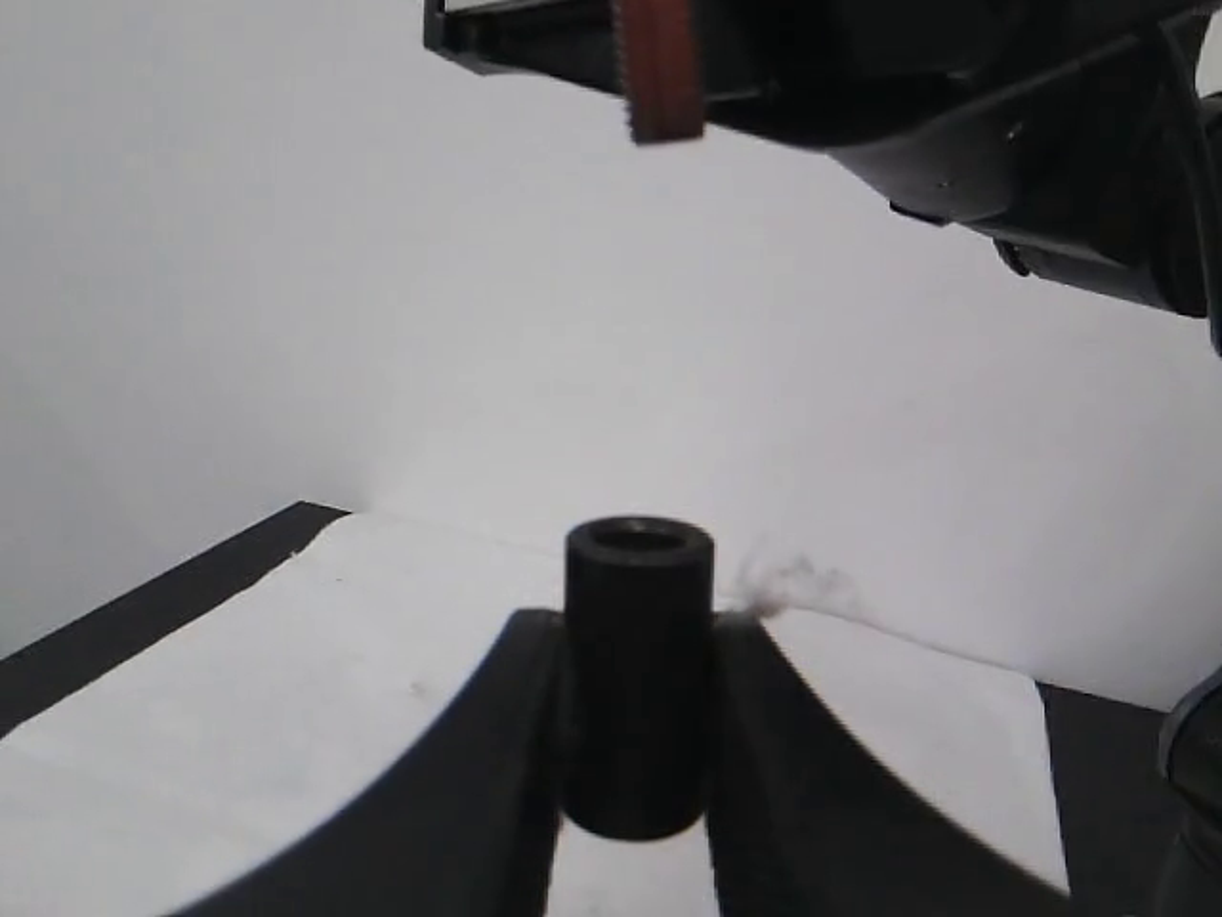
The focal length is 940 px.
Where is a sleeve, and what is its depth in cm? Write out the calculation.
Position in the image: (642, 572)
Edge pixels: (639, 516), (639, 839)
Size in the image = 839 - 516 = 323 px
Real size ≈ 3.6 cm
Depth = focal length × real size / size in the image = 940 × 3.6 / 323 = 10.5 cm
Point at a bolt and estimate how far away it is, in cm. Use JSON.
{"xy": [661, 73], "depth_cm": 9.8}
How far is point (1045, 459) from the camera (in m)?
0.628
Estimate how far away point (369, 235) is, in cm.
71.8
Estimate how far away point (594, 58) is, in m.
0.185
